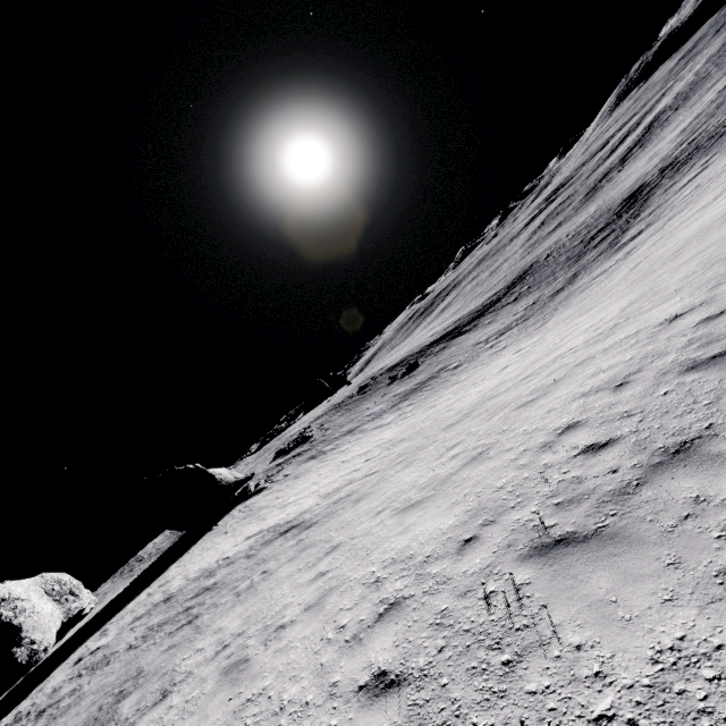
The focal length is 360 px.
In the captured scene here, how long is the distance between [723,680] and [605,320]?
1261cm

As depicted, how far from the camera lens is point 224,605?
1030 cm

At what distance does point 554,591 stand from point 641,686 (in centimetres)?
110

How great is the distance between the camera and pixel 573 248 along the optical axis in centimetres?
3812

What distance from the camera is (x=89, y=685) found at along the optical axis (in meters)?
11.4

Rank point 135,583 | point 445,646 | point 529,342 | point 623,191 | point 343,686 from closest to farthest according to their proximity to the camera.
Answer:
point 445,646
point 343,686
point 529,342
point 135,583
point 623,191

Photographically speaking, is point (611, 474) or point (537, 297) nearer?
point (611, 474)

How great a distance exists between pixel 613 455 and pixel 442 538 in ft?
8.89

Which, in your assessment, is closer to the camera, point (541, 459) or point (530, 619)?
point (530, 619)

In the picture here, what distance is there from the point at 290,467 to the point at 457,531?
27095mm

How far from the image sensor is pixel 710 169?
24.6 meters

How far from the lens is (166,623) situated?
12.5 metres

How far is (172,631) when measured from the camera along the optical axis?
11.1 metres

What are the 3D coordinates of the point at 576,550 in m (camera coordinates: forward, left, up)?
(3.87, -2.28, -2.00)

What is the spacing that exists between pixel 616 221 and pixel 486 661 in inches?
1621

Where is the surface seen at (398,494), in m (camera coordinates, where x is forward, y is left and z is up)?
(9.33, -0.92, -3.37)

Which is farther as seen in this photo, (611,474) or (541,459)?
(541,459)

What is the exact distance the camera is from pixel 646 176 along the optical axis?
37.2m

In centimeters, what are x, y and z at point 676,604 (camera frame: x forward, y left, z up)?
(282, -243, -187)

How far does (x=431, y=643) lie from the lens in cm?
390

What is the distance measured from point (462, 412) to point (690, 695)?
1246cm

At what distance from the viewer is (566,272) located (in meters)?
33.8

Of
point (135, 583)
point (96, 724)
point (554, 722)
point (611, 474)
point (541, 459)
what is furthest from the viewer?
point (135, 583)
